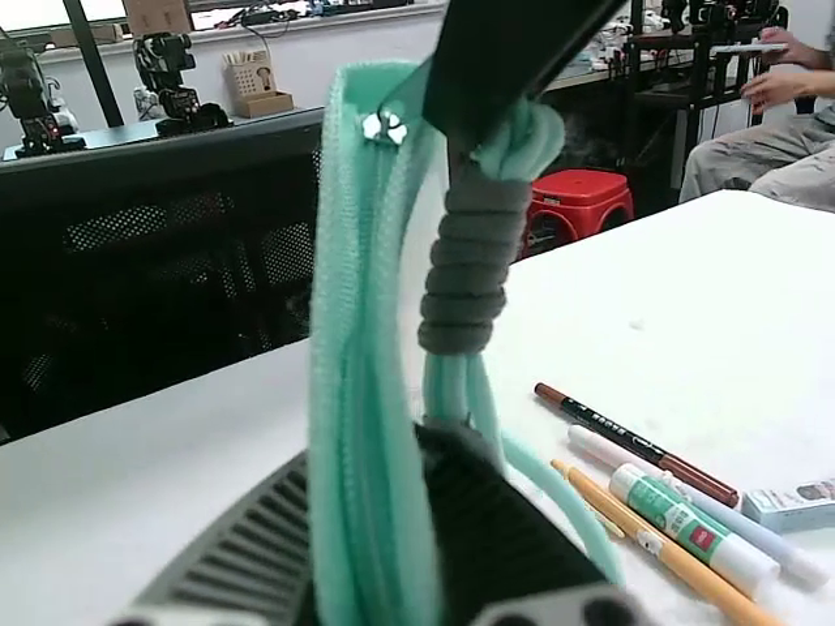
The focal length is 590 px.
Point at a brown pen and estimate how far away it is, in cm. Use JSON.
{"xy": [613, 437], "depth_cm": 37.4}
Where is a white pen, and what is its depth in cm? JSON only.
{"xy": [590, 450], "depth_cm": 37.2}
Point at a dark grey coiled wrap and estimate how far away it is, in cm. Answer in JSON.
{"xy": [463, 274], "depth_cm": 11.7}
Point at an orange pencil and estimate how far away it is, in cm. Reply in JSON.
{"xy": [626, 521], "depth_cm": 30.8}
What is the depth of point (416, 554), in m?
0.097
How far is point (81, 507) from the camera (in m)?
0.376
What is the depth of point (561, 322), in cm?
51.6
